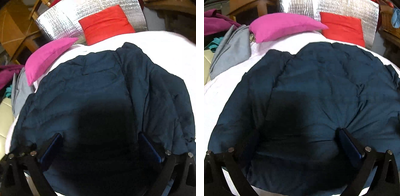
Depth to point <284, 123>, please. ~4.3 in.
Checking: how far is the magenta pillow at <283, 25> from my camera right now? ~12.9 in.
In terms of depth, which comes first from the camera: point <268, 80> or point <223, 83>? Point <268, 80>.
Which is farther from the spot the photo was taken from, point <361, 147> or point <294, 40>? Point <294, 40>.
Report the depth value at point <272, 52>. ~8.3 in.
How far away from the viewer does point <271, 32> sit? ~12.6 in.
